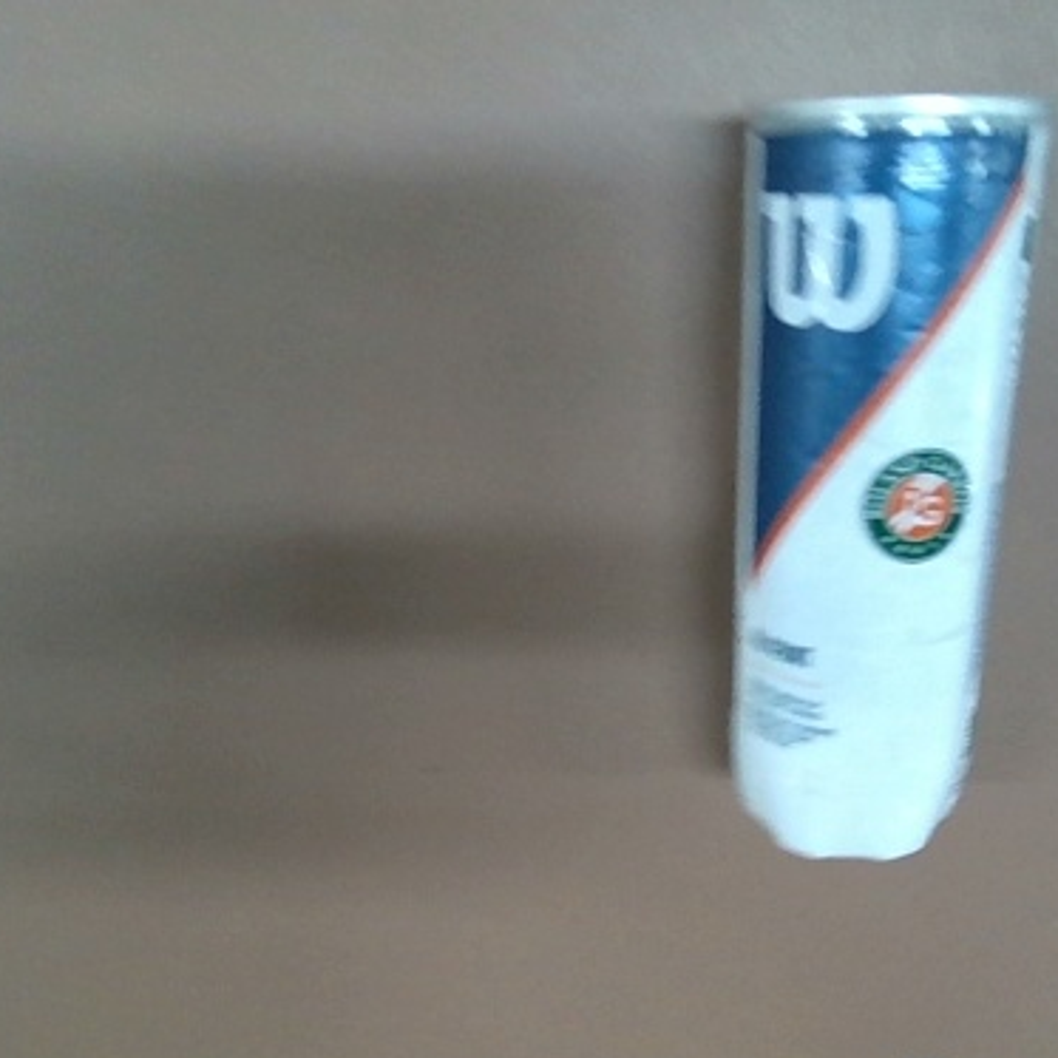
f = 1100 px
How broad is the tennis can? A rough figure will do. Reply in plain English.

The true width of the tennis can is 69 mm.

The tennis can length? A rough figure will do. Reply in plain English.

The true length of the tennis can, not its pixel size, is 206 mm.

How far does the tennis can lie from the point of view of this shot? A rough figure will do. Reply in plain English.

The range from the camera to the tennis can is 280 mm.

